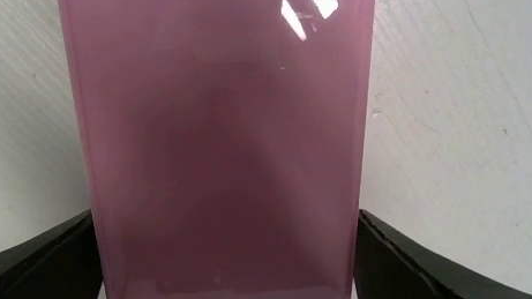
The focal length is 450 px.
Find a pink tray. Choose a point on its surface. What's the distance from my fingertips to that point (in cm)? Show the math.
Where the fingertips would meet: at (229, 218), depth ≈ 14.9 cm
Pink tray: at (216, 2), depth ≈ 10.0 cm
Forward = object depth - fingertip depth = 10.0 - 14.9 = -4.9 cm
Right of the fingertips ≈ -0.1 cm
Down from the fingertips ≈ -5.3 cm
Total distance = √(forward² + right² + down²) = √((-4.9)² + (-0.1)² + (-5.3)²) = 7.2 cm
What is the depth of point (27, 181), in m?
0.193
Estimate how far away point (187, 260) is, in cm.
12.5
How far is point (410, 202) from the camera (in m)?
0.203
